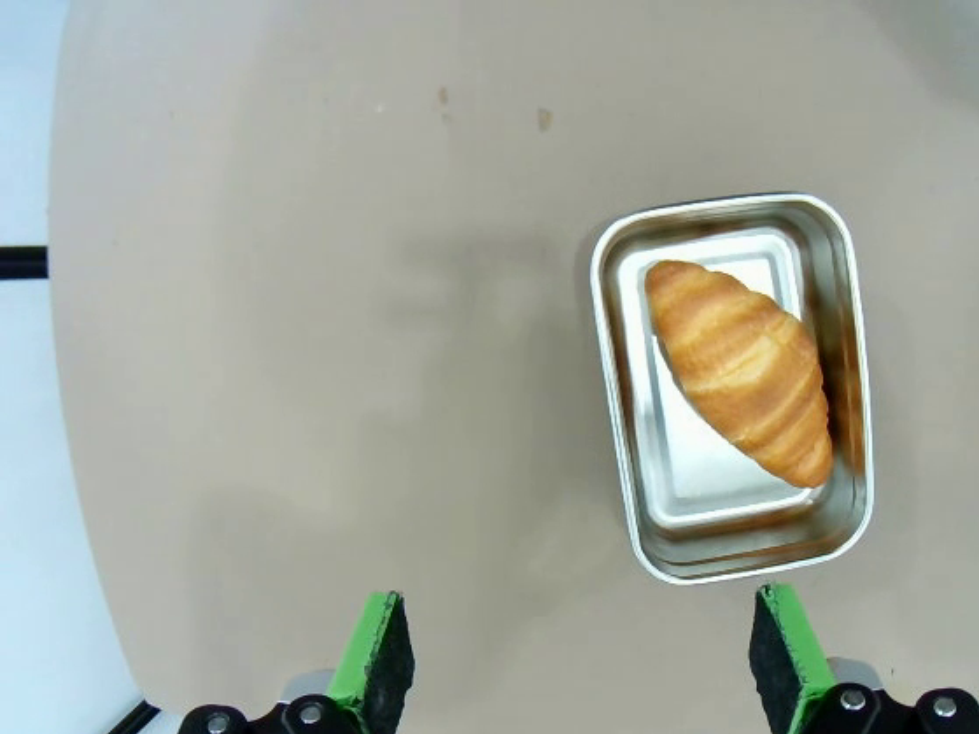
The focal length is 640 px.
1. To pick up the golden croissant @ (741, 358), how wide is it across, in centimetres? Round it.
7 cm
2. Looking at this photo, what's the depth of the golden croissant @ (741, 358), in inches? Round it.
12 in
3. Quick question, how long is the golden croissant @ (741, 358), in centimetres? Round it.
13 cm
